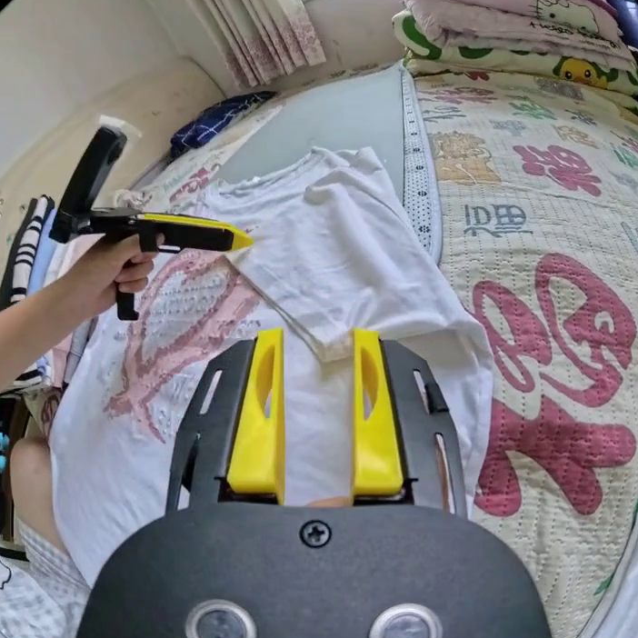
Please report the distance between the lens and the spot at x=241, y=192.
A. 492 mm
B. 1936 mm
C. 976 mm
A
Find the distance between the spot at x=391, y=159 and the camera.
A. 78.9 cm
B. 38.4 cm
B
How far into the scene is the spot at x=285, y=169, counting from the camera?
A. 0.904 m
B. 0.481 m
B
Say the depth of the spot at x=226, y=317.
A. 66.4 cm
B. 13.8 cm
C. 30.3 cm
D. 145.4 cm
C
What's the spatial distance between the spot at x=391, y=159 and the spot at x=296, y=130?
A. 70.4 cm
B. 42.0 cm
B
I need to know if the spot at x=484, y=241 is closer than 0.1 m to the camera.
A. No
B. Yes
A
